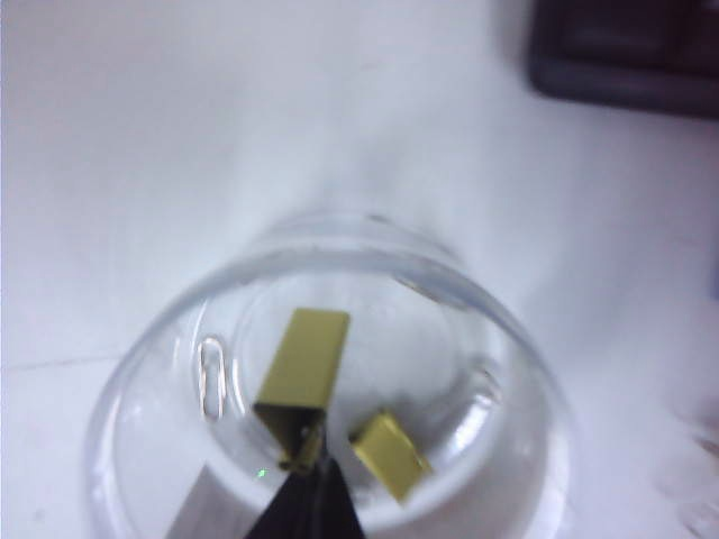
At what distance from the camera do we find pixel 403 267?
0.151 meters

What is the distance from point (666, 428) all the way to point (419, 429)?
8.1 cm

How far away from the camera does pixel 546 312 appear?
157 millimetres

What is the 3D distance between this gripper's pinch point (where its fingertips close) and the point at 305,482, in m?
0.007

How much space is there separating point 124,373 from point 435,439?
10.0 centimetres

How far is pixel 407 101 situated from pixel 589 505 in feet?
0.475

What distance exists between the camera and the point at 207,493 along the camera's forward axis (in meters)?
0.158

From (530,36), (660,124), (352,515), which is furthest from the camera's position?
(660,124)

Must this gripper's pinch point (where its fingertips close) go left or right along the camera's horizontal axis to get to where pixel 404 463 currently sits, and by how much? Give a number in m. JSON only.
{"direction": "right", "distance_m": 0.020}

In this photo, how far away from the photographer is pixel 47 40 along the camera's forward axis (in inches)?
5.46

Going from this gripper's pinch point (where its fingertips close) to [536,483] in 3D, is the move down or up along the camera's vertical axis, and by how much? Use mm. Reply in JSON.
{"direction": "down", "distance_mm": 30}

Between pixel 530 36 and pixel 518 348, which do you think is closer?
pixel 530 36

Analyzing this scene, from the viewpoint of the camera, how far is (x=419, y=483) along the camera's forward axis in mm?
161

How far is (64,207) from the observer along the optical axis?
0.489 ft

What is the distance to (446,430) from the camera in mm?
164

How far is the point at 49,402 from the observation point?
163 millimetres

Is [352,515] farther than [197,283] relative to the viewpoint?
No

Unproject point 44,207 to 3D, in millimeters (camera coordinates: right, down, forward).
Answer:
(-94, -19, 149)

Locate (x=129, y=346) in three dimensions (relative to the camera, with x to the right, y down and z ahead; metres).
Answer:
(-0.074, 0.023, 0.159)

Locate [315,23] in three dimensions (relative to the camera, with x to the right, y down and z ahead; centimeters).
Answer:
(-1.5, -6.7, 13.8)

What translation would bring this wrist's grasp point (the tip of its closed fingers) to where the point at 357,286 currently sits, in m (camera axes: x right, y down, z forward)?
(0.006, -0.033, 0.059)

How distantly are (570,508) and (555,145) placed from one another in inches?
4.71

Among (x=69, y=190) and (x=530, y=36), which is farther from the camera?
(x=69, y=190)

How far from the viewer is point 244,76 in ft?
0.463

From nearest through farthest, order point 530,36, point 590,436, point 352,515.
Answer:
1. point 352,515
2. point 530,36
3. point 590,436

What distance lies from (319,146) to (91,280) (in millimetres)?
80

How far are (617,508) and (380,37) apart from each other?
0.552 feet
